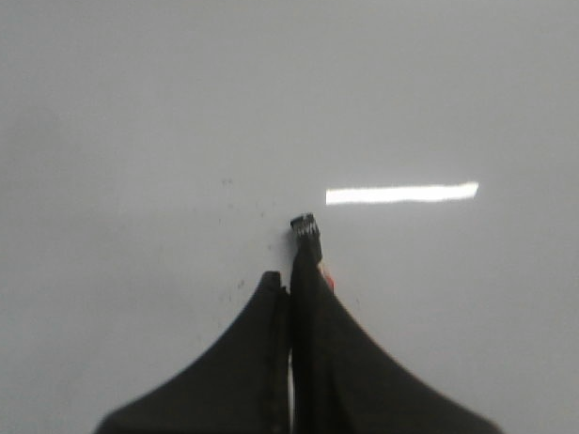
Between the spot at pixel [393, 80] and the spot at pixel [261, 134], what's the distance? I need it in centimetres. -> The spot at pixel [393, 80] and the spot at pixel [261, 134] sit about 12.4 cm from each other.
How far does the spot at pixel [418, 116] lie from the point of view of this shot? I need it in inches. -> The spot at pixel [418, 116] sits 15.7 in from the camera.
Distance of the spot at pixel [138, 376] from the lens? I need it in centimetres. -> The distance between the lens and the spot at pixel [138, 376] is 40.8 cm.
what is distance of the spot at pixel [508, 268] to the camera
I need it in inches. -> The depth of the spot at pixel [508, 268] is 15.8 in.
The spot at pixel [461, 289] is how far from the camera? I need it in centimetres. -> Looking through the camera, the spot at pixel [461, 289] is about 40.3 cm away.
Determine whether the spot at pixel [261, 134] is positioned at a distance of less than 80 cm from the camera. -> Yes
